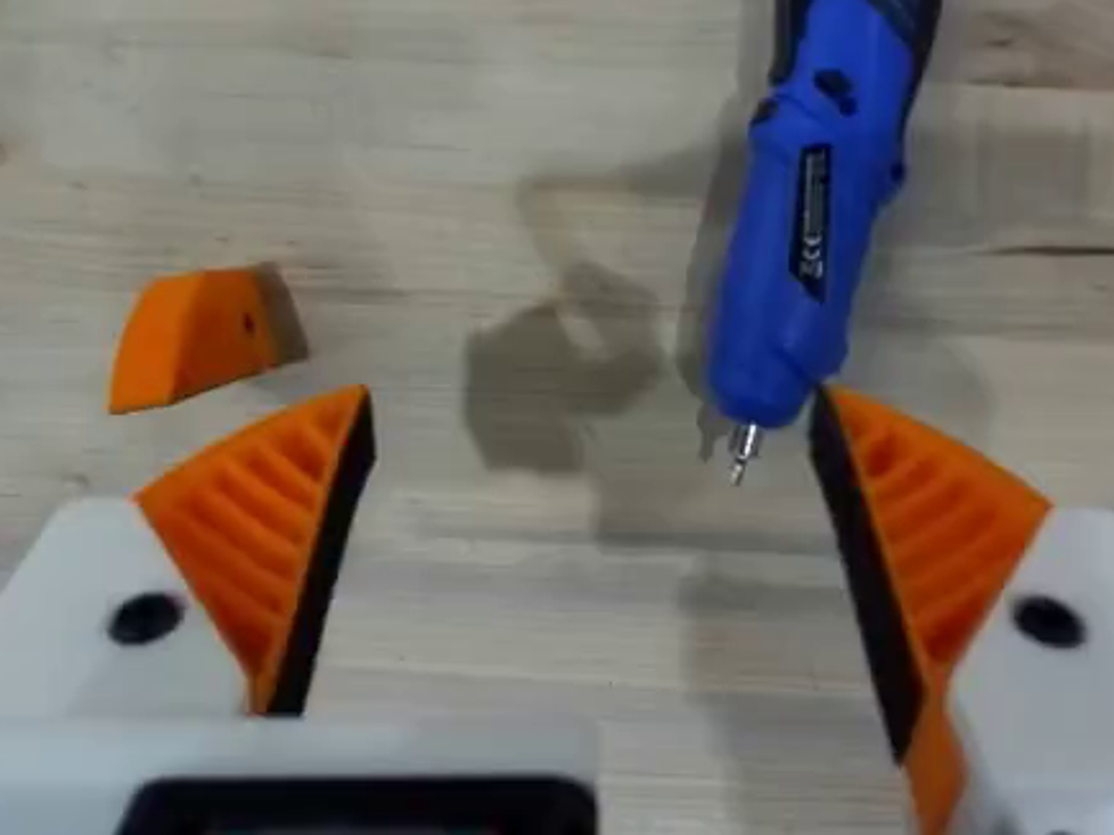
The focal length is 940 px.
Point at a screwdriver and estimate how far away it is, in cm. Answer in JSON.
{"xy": [856, 11], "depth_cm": 30.5}
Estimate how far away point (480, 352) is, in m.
0.362
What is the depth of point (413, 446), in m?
0.368
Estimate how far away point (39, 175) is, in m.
0.357
